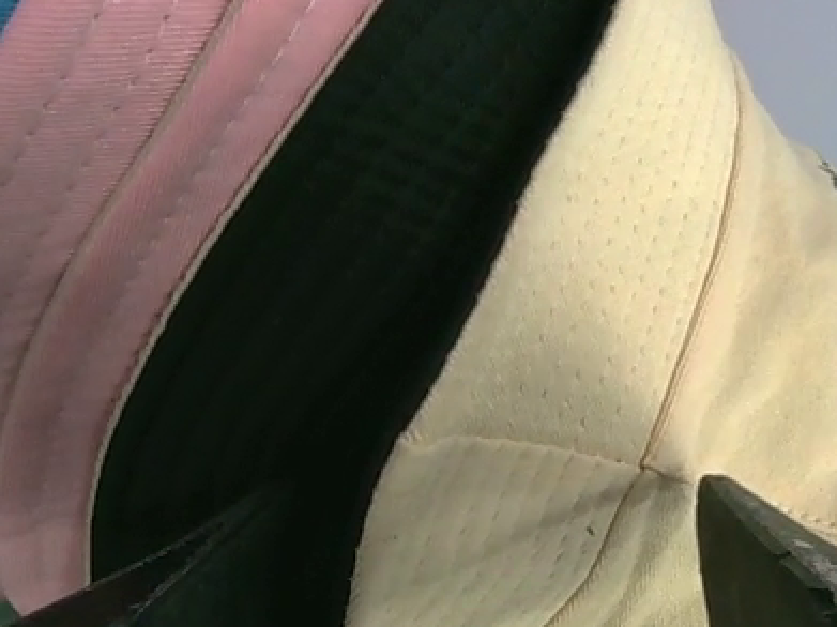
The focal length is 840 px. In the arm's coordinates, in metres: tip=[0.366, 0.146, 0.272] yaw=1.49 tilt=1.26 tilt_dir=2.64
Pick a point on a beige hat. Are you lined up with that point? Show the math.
Beige hat: at (707, 304)
Spot straight below the gripper: (496, 491)
Error right in the image ≈ 0.017 m
Error up in the image ≈ 0.033 m
Image right, in the arm's axes = (cos(yaw), sin(yaw)) = (cos(1.49), sin(1.49)) = (0.081, 0.997)
Image up, in the arm's axes = (-sin(yaw), cos(yaw)) = (-0.997, 0.081)
Move = error right × image right + error up × image up = 0.017 × (0.081, 0.997) + 0.033 × (-0.997, 0.081) = (-0.032, 0.020) m
Goal = tip + move = (0.366, 0.146) + (-0.032, 0.020) = (0.334, 0.166) m
Length of the move = √((-0.032)² + 0.020²) = 0.038 m
Lined up (within 0.02 m)? 0.038 ≥ 0.02, so no
